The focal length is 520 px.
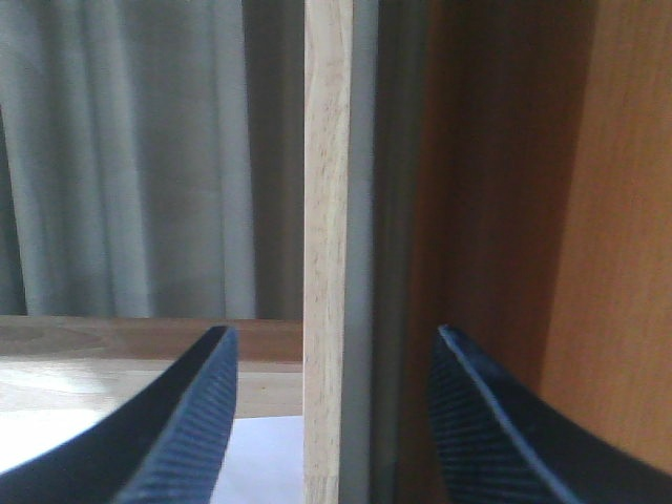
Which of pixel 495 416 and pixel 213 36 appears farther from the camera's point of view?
pixel 213 36

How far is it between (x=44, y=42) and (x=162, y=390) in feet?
1.921

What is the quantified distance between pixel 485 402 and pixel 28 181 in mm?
613

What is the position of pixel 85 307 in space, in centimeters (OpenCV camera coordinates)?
(-30.1, 8.8, 63.0)

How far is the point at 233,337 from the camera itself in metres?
0.117

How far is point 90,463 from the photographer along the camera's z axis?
0.223 feet

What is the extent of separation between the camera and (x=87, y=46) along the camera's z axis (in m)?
0.559

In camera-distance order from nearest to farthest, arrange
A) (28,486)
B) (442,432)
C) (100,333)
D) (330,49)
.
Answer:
(28,486) → (442,432) → (330,49) → (100,333)

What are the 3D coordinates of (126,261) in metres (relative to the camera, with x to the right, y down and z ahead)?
(-0.248, 0.033, 0.619)

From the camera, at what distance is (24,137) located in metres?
0.563

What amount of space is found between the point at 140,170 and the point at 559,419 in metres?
0.575

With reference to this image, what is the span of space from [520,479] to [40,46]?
0.629 meters

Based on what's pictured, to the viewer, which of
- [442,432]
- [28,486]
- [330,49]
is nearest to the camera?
[28,486]

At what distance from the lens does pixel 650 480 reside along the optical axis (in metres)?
0.065

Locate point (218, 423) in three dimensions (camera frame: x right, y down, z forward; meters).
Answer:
(-0.023, 0.037, 0.101)

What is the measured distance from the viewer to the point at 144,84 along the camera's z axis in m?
0.568

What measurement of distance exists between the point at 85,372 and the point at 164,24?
1.184 feet

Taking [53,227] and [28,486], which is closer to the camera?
[28,486]

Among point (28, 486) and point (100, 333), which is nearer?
point (28, 486)

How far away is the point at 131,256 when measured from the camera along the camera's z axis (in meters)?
0.618

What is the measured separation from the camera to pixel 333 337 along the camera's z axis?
0.197 meters

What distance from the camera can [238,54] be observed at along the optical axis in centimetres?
56.3

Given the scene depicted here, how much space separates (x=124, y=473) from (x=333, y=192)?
0.126 metres
